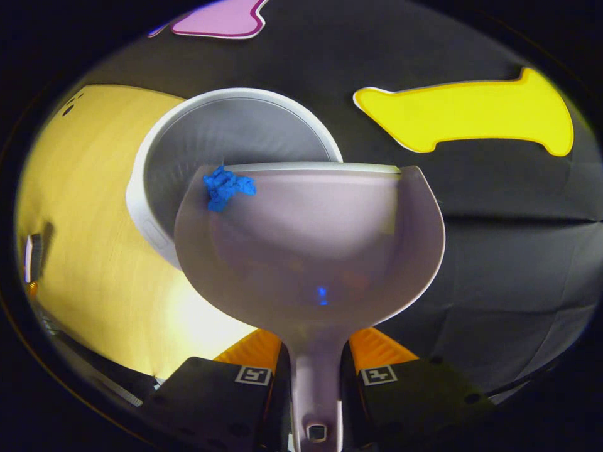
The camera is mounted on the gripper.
Which one is farther, camera-wise: the pale lilac dustpan at (313, 245) or pixel (469, 275)? Format: JSON

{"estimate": "pixel (469, 275)"}

how far is it pixel (316, 178) to the pale lilac dustpan at (313, 245)
Measure in cm. Format: JSON

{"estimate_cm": 6.7}

How far is pixel (213, 172) from where the picture was taken? Measure in cm. Format: JSON

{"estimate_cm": 17.5}

Need depth of pixel (228, 167) from the camera. Measure in cm. Format: JSON

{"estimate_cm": 18.0}

Tell me the distance between pixel (213, 172) and pixel (207, 277). Measure in cm. Format: JSON

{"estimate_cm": 11.1}

Estimate the distance from the camera to pixel (301, 352). Measure in cm. Format: JSON

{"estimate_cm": 9.4}

Okay, how far behind pixel (207, 277) does pixel (316, 178) sit? Measure in cm. Format: JSON

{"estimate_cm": 4.0}

What depth does the camera see pixel (271, 295) at? Measure in cm. Format: JSON

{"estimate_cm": 15.3}

